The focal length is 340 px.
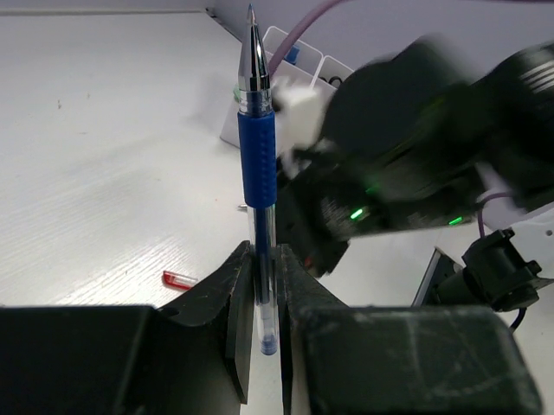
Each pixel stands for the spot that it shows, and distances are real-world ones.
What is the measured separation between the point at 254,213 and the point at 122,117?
42.0cm

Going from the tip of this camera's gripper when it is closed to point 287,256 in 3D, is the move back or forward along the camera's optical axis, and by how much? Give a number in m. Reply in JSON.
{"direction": "back", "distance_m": 0.026}

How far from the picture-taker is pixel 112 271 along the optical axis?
32.1 cm

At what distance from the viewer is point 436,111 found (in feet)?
0.480

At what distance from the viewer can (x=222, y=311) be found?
0.075 m

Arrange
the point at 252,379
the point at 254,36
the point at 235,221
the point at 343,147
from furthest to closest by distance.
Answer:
the point at 235,221
the point at 252,379
the point at 343,147
the point at 254,36

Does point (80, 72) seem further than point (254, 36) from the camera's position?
Yes

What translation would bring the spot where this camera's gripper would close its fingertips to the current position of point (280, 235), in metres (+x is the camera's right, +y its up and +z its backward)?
(0.007, -0.002, -0.117)

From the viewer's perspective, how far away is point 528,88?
0.517 feet

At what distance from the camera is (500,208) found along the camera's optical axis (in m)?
0.676

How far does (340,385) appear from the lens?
30mm

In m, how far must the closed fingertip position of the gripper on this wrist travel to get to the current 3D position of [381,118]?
0.077

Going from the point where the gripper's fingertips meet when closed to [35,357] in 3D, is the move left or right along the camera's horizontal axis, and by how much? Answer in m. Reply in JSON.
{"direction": "left", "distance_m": 0.017}

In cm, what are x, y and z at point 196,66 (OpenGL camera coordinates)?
(-15.1, 26.8, -61.7)

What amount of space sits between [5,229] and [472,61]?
71.4 cm

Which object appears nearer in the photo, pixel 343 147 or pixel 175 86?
pixel 343 147

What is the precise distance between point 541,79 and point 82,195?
0.389m

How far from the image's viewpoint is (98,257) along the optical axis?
12.74 inches

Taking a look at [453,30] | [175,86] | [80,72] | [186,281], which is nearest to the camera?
[186,281]

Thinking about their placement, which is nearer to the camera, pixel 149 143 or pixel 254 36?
pixel 254 36

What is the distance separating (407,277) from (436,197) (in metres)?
0.339

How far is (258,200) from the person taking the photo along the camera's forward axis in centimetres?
10.6

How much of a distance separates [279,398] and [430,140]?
10.63 inches

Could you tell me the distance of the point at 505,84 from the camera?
0.543 feet

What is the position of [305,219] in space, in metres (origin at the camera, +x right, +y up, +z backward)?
(0.019, -0.005, -0.250)

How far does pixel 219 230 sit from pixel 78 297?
0.162 m

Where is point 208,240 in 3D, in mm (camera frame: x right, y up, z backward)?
(-82, -33, -390)
